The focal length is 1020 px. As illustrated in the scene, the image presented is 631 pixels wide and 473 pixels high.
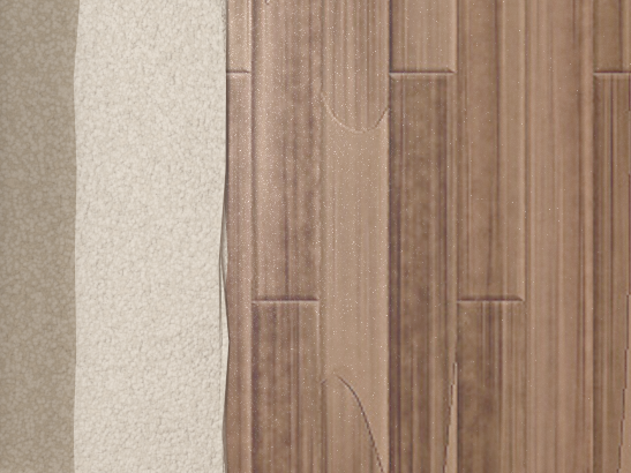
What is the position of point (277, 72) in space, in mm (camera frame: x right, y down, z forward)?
(-47, -206, 1277)

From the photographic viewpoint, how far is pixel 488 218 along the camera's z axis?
1318 mm

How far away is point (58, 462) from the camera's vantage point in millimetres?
1278

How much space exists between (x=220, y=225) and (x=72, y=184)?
7.6 inches

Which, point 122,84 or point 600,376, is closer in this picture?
point 122,84

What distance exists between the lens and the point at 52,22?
1.24m

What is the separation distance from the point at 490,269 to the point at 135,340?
46cm

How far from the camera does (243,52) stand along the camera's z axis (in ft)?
4.17

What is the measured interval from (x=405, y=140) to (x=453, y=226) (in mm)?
125

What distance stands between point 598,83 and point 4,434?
0.87 metres

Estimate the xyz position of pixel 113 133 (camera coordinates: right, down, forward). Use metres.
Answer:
(-0.25, -0.13, 1.25)

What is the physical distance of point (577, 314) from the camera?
1339 millimetres

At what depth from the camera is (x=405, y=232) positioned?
131 centimetres

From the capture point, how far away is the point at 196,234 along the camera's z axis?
50.0 inches

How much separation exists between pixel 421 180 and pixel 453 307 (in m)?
0.16

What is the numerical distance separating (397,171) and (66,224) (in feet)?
1.38

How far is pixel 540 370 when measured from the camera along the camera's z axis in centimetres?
134

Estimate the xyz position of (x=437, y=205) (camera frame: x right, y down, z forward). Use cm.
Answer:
(15, -4, 131)

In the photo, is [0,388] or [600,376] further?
[600,376]

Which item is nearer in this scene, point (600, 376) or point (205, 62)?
point (205, 62)

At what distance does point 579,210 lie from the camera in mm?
1329
